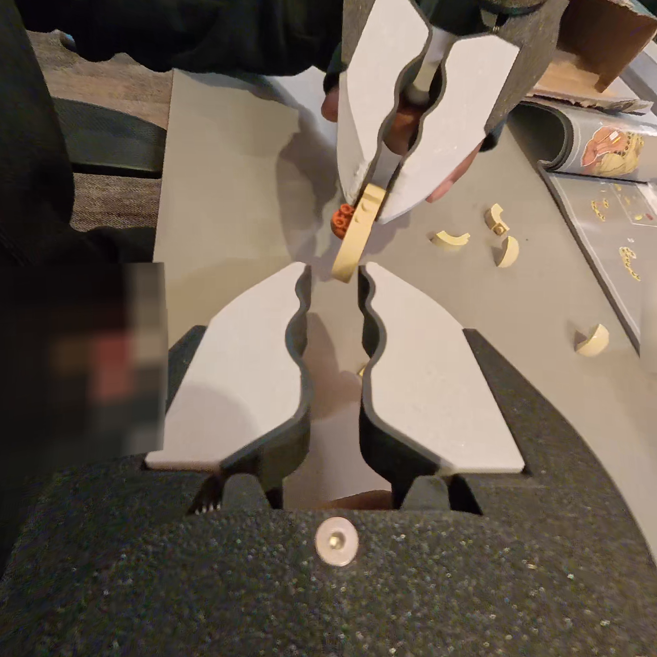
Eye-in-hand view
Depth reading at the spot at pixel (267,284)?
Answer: Maybe 110 millimetres.
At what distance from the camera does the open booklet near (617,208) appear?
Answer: It's about 302 millimetres away.
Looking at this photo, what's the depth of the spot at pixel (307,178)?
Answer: Depth: 244 millimetres.
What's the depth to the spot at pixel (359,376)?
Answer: Roughly 190 millimetres from the viewpoint.
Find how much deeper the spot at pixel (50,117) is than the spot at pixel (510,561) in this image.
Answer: It's 133 millimetres deeper.
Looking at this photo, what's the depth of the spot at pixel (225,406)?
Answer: That's 76 millimetres.
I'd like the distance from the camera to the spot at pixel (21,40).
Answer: The depth is 156 millimetres.
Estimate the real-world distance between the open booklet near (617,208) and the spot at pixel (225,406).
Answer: My estimate is 377 millimetres.
